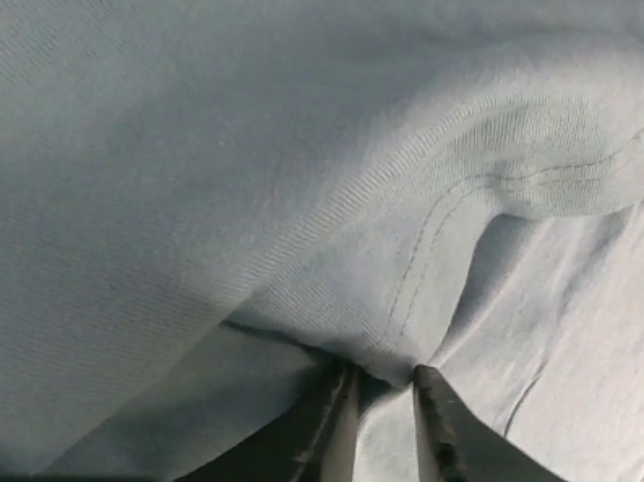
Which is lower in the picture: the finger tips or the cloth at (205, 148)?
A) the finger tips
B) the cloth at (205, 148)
A
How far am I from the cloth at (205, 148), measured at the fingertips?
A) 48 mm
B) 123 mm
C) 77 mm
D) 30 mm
C
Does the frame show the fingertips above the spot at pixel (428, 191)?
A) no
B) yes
A
